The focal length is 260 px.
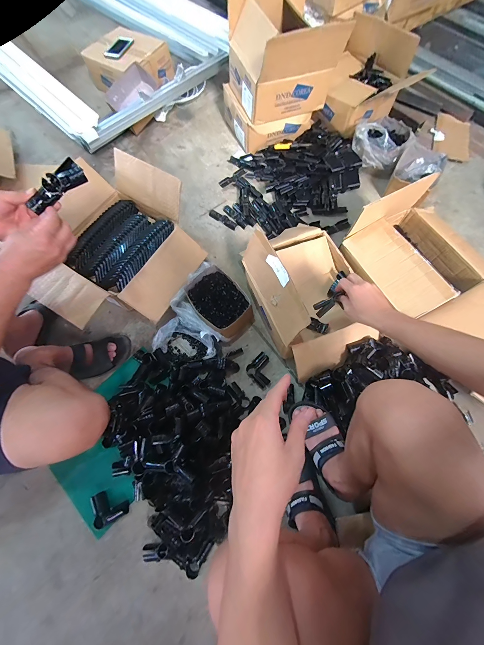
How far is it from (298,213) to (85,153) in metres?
0.976

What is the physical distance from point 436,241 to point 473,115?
2.654ft

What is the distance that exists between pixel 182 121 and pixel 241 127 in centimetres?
35.3

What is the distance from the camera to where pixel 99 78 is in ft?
4.033

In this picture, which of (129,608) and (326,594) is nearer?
(326,594)

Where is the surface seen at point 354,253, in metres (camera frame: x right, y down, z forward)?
(0.336, -0.207, 0.777)

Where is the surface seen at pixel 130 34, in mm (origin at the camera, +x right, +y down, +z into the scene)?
(-520, -1341, 1209)

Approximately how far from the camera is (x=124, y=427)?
0.679 m

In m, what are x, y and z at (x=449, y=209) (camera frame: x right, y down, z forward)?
(0.787, -0.427, 0.985)

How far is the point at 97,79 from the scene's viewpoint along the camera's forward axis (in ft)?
4.072

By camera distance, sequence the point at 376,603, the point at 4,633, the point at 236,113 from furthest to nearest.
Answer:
the point at 236,113 → the point at 4,633 → the point at 376,603

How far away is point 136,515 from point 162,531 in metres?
0.109

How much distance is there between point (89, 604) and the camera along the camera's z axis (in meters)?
0.609

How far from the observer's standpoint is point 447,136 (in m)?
1.115

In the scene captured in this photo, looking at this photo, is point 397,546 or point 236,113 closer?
point 397,546

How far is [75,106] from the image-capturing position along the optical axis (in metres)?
0.959

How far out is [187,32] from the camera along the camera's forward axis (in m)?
1.225

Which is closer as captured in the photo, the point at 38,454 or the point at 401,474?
the point at 401,474

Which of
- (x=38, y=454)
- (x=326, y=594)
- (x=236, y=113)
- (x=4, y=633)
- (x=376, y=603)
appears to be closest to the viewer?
(x=326, y=594)

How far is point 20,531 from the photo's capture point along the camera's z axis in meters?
0.675

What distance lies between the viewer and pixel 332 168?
3.293ft

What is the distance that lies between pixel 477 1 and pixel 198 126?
1.744 m

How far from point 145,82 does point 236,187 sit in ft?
2.049
